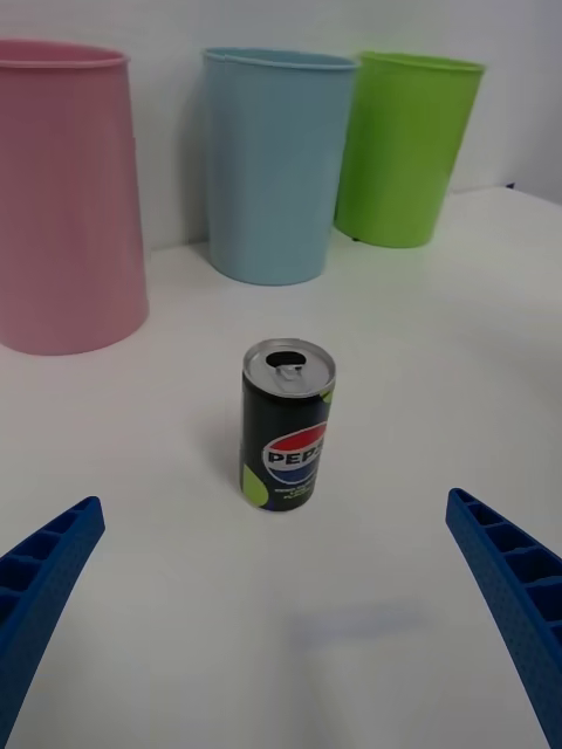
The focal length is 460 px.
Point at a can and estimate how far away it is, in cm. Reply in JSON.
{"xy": [286, 396], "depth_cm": 23.7}
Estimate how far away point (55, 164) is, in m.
0.326
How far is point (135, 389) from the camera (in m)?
0.392
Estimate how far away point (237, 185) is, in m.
0.485
